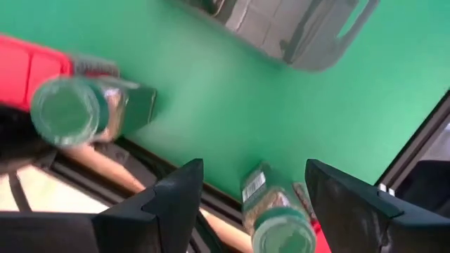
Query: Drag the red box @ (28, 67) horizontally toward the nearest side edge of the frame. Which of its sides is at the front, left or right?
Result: Left
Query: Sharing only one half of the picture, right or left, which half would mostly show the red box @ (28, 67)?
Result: Left
